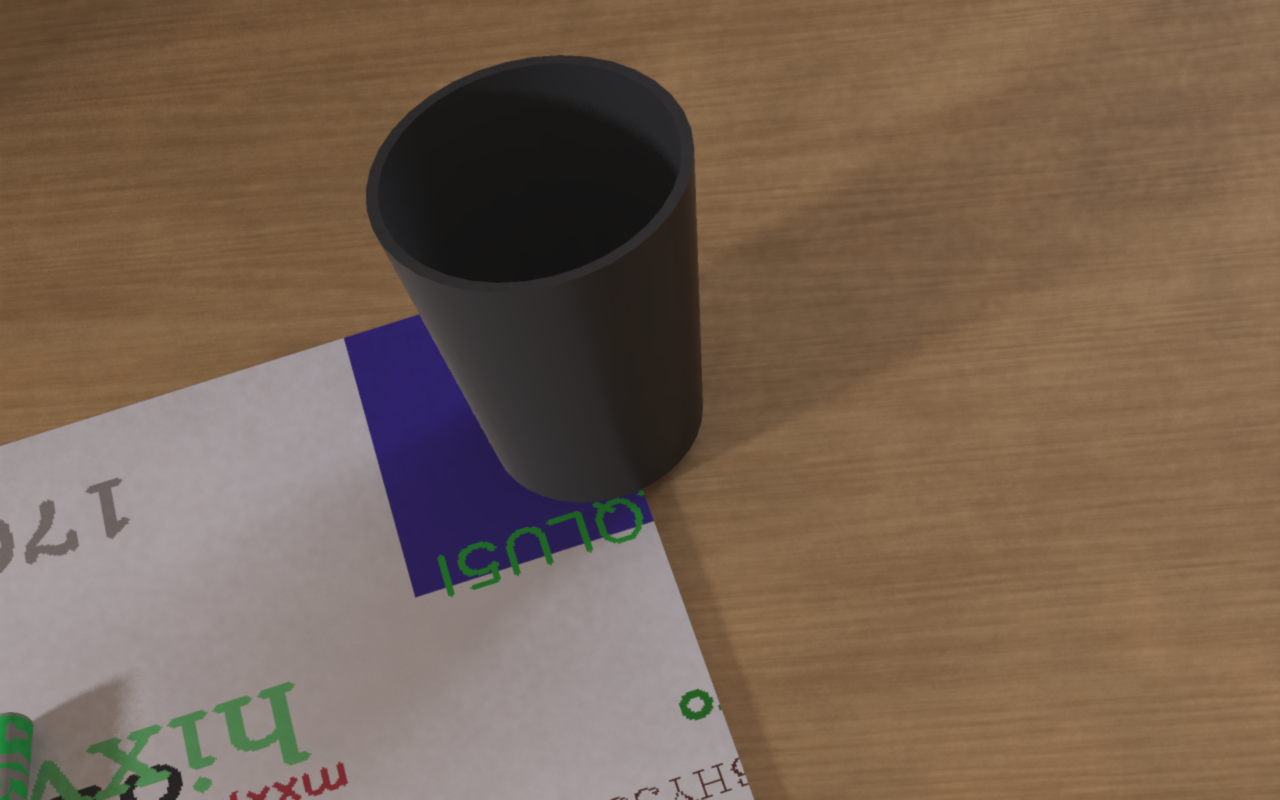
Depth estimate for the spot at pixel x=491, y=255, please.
73.6 cm

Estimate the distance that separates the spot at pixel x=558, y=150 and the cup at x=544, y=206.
1.8 cm

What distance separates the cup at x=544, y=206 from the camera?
73.5 cm

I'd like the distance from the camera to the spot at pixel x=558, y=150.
72.3 cm

